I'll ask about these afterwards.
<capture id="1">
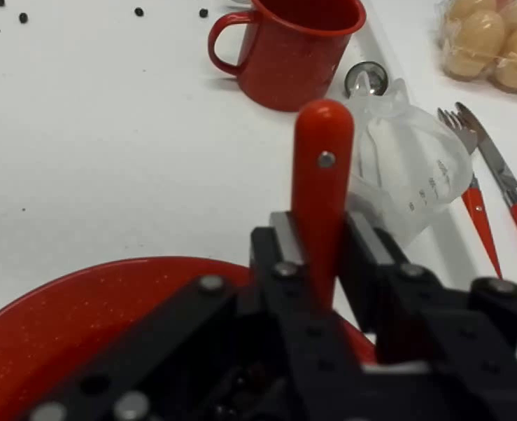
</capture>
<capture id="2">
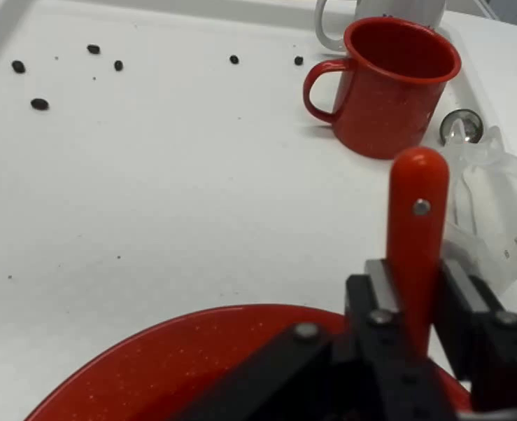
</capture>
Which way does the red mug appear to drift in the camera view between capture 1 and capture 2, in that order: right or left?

right

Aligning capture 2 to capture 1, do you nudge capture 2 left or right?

left

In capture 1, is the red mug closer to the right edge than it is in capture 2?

no

